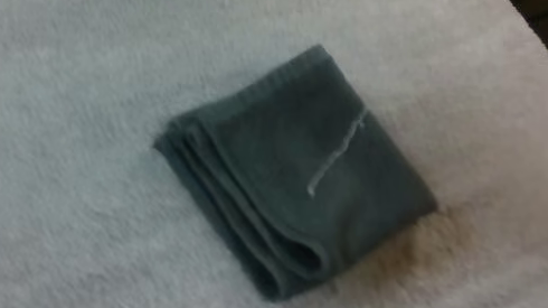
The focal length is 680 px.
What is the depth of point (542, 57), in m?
0.55
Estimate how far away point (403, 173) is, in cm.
43.7
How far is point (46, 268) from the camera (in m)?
0.35
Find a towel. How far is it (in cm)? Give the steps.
Position in the image: (290, 166)
Edge pixels: (238, 92), (358, 260)
Apparent span = √((358 - 238)² + (260 - 92)²) = 206 px
Actual span ≈ 13.0 cm
Distance = focal length × actual span / apparent span = 680 × 13.0 / 206 = 42.9 cm
